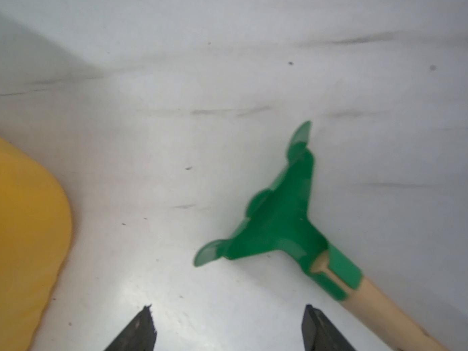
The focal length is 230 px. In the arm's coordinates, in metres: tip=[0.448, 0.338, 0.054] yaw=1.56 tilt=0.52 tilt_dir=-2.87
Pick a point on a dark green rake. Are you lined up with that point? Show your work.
Dark green rake: pixel (279, 215)
Going straight down, the gripper lands at: (240, 291)
Error right in the image ~ 0.022 m
Error up in the image ~ 0.041 m
Image right, in the arm's axes = (cos(yaw), sin(yaw)) = (cos(1.56), sin(1.56)) = (0.011, 1.000)
Image up, in the arm's axes = (-sin(yaw), cos(yaw)) = (-1.000, 0.011)
Move = error right * image right + error up * image up = 0.022 * (0.011, 1.000) + 0.041 * (-1.000, 0.011) = (-0.041, 0.022) m
Target = tip + move = (0.448, 0.338) + (-0.041, 0.022) = (0.407, 0.360) m
Length of the move = sqrt((-0.041)**2 + 0.022**2) = 0.047 m
Lined up (within 0.02 m)? 0.047 >= 0.02, so no
